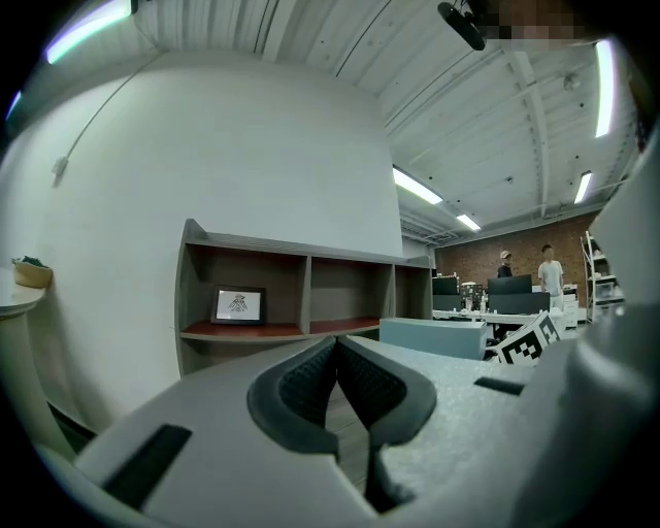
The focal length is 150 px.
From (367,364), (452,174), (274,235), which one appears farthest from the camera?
(452,174)

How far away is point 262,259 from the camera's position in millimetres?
457

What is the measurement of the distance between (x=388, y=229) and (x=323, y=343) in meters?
0.736

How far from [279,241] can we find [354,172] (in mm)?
505

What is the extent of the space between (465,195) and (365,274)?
330.8 centimetres

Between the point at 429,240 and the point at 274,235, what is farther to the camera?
the point at 429,240

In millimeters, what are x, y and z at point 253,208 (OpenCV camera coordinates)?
(-261, -178, 473)

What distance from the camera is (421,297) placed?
65.1cm

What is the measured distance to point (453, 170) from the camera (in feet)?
5.952

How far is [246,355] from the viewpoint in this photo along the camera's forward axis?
1.300 ft

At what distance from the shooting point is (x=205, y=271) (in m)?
0.382

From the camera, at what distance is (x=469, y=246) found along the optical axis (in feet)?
13.111

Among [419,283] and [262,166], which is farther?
[419,283]

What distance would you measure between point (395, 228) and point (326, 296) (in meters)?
0.511

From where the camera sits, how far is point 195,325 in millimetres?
306

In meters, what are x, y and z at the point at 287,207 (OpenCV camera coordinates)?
(-0.157, -0.194, 0.526)

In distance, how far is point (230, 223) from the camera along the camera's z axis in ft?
1.433
